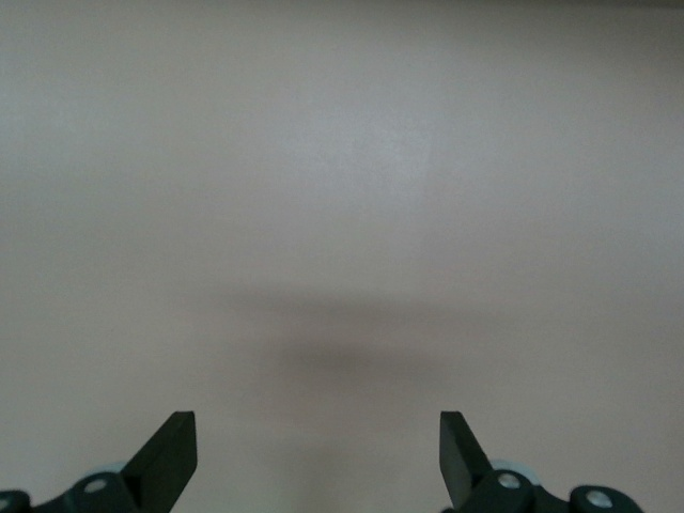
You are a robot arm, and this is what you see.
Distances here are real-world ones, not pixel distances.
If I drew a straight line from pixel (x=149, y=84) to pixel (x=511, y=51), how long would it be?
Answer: About 51.0 centimeters
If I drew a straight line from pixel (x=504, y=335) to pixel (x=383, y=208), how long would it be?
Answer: About 25.8 centimeters
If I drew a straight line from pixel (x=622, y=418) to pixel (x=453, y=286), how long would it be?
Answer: About 32.2 centimeters
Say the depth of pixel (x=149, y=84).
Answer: About 59.4 centimeters
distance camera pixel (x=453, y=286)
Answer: About 60.3 centimeters
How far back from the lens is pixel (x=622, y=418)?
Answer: About 61.1 centimeters
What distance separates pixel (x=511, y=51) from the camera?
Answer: About 55.6 centimeters
